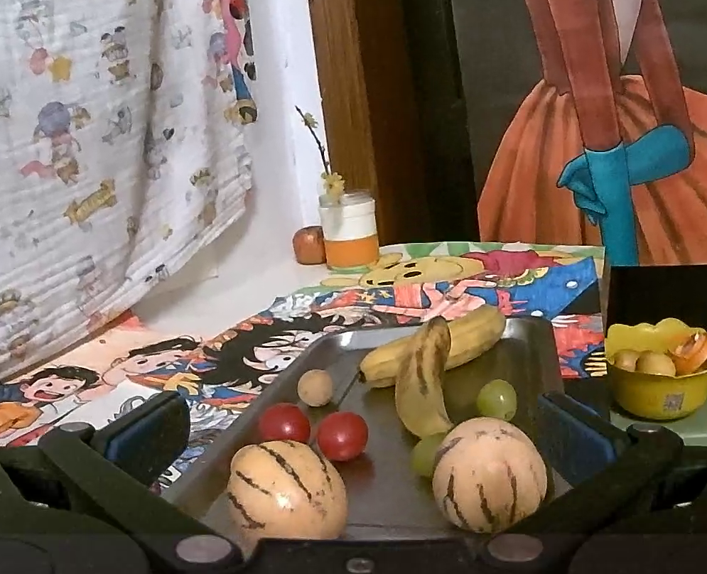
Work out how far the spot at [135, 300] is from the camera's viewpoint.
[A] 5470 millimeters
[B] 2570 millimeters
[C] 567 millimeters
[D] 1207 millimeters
[C]

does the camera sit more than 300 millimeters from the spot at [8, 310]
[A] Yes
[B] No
[A]

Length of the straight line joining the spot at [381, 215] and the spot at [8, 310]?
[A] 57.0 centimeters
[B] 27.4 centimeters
[A]

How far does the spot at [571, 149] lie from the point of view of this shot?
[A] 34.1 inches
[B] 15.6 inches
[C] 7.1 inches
[A]

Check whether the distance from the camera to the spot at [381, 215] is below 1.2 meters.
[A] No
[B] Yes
[B]

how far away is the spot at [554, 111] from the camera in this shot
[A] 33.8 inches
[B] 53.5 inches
[A]

